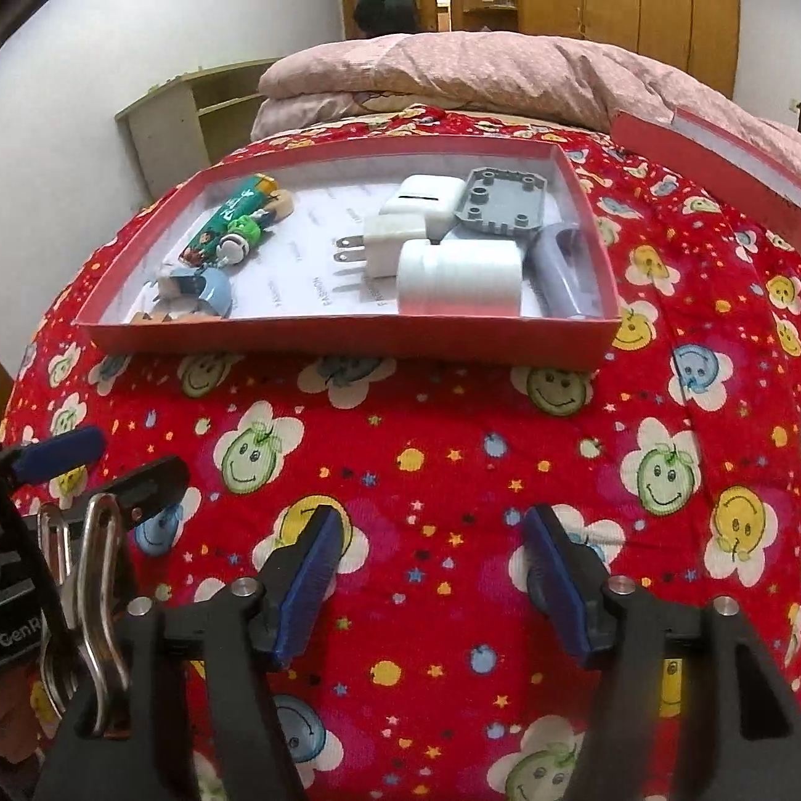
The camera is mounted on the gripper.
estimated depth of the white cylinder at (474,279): 123mm
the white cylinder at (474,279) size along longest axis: 43mm
